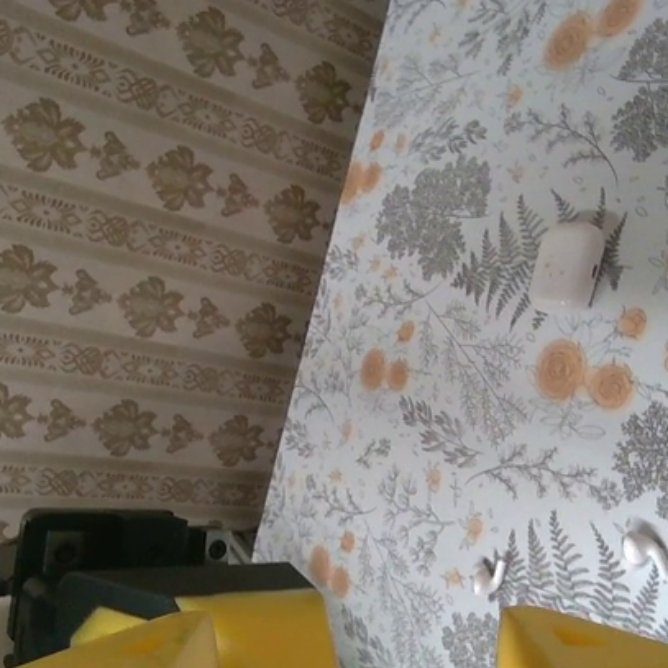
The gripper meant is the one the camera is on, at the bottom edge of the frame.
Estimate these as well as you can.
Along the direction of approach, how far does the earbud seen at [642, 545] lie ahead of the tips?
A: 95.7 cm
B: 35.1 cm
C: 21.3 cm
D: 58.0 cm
C: 21.3 cm
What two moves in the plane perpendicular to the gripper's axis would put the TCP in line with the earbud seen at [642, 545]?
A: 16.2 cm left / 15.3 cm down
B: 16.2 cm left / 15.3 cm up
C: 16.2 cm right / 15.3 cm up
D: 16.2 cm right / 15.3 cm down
D: 16.2 cm right / 15.3 cm down
